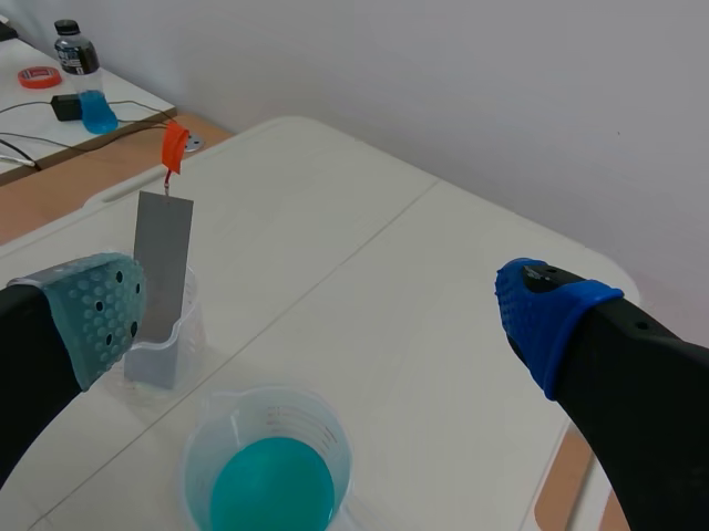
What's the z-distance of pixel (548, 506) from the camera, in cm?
32.1 cm
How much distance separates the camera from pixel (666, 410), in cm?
6.7 cm
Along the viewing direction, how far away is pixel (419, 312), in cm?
43.2 cm
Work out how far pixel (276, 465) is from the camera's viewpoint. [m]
0.294 m
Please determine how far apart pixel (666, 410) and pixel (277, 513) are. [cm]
27.2 cm
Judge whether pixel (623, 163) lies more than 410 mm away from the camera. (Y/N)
Y
